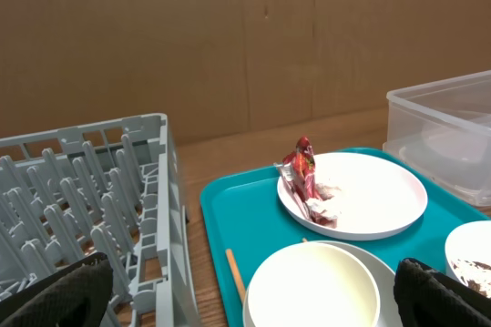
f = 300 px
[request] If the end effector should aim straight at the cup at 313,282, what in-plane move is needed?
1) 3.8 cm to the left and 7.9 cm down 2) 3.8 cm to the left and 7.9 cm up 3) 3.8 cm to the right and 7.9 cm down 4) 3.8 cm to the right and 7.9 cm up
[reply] 3)
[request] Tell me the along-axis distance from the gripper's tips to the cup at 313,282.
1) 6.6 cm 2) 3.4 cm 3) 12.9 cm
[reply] 1)
